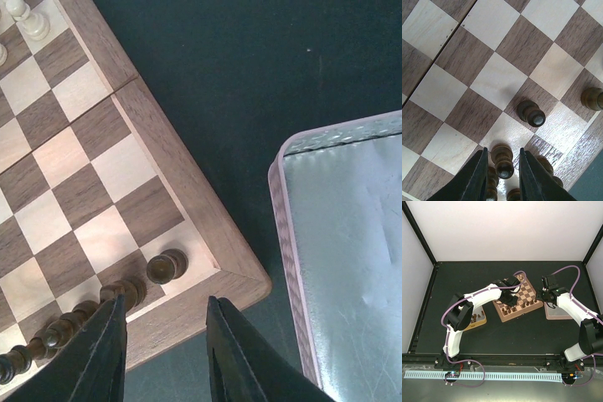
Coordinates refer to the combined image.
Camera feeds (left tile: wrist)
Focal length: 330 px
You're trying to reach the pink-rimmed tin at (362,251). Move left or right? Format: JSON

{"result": "right"}

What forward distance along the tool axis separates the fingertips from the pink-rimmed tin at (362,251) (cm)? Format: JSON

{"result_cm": 7.9}

